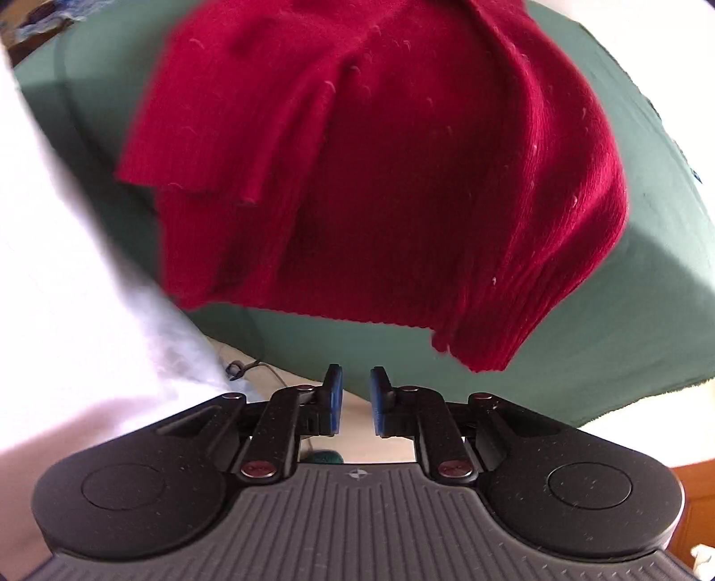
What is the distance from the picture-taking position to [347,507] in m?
0.046

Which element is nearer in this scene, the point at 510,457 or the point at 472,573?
the point at 472,573

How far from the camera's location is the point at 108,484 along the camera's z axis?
0.041 metres

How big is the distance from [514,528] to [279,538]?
0.036 metres

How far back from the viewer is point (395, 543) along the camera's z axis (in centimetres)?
3.8

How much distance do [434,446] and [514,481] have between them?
0.063 ft

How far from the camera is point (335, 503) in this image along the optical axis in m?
0.047

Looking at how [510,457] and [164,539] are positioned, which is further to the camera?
[510,457]

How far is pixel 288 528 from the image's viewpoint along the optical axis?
0.041 metres

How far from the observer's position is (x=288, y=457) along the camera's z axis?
0.199 feet

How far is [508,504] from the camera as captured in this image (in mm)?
44

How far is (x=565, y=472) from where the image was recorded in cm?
4.9

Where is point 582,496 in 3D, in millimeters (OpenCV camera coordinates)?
(39, 36, 42)

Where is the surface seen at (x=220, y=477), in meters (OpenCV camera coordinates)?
(-0.026, 0.033, 0.050)

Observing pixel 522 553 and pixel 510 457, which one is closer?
pixel 522 553

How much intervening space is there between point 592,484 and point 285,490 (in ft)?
0.187
